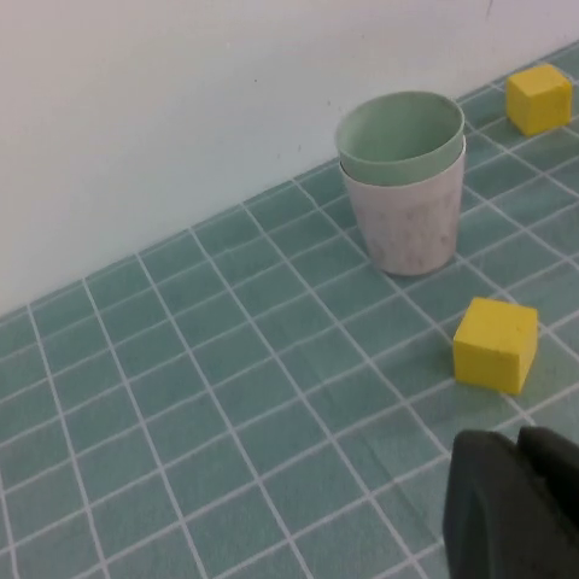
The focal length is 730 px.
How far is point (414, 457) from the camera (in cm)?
41.9
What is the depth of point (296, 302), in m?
0.542
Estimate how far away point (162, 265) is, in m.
0.620
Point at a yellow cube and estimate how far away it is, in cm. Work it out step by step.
Position in the image: (496, 337)
Opposite edges: (484, 386), (505, 303)
Span in the image = √((505 − 484)² + (386 − 303)²) = 86 px
Physical span ≈ 5.1 cm
Depth = focal length × physical span ÷ span in the image = 730 × 5.1 ÷ 86 = 43.3 cm
